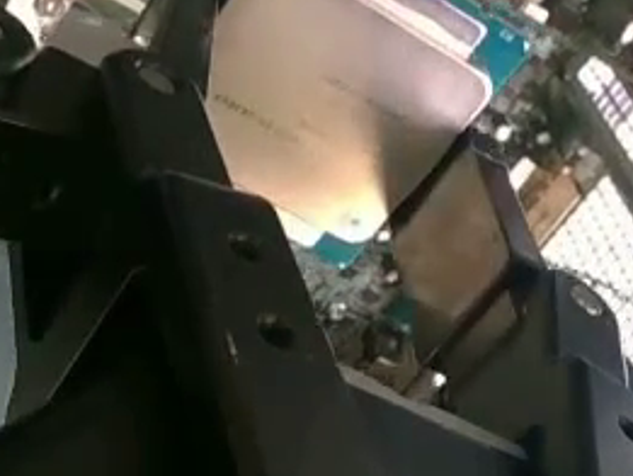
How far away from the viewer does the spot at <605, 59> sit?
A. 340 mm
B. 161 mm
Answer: A.
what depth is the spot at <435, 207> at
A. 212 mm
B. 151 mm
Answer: B.
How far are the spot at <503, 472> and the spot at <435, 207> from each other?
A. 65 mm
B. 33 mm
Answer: A.
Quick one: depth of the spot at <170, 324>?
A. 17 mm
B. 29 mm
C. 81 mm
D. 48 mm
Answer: C.
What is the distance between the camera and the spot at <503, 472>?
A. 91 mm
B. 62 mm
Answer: A.
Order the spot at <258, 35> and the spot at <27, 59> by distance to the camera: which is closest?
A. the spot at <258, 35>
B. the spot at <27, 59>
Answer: B.
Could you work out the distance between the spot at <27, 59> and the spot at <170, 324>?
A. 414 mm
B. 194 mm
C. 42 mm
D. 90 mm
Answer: C.
